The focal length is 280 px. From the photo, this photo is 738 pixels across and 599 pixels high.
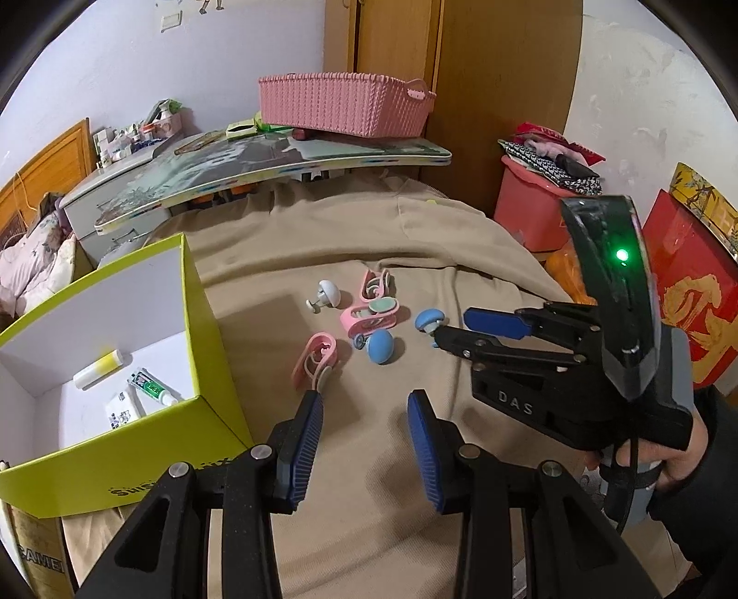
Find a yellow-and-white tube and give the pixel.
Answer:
(99, 369)

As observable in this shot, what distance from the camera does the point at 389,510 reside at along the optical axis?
0.148m

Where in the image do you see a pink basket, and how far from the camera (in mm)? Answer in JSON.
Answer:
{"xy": [342, 106], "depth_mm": 326}

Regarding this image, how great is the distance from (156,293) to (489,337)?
253mm

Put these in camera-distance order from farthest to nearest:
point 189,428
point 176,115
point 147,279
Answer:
point 176,115 → point 147,279 → point 189,428

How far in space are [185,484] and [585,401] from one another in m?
0.143

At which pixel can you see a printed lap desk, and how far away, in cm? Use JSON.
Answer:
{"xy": [277, 161], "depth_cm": 33.4}

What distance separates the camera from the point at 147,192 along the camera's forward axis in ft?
1.005

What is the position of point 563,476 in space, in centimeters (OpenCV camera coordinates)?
(5.7, 4.4, 5.8)

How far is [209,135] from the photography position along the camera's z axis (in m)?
0.535

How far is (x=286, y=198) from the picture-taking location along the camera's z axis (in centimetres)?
39.0

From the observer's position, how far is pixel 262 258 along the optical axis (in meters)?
0.282

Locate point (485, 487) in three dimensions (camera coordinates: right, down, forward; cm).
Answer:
(3.2, 4.3, 6.1)

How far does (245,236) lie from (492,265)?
30.2cm

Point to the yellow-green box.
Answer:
(217, 369)

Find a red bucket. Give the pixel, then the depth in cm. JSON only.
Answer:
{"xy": [531, 203], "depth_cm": 56.7}

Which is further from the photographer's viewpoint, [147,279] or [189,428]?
[147,279]

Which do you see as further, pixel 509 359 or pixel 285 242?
pixel 285 242

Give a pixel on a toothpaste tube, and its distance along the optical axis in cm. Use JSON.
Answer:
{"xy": [152, 387], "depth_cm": 17.3}

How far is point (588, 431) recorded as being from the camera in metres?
0.086

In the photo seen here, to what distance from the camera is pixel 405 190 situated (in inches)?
16.54

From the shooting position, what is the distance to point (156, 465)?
0.341 ft

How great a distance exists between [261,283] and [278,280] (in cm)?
1.9
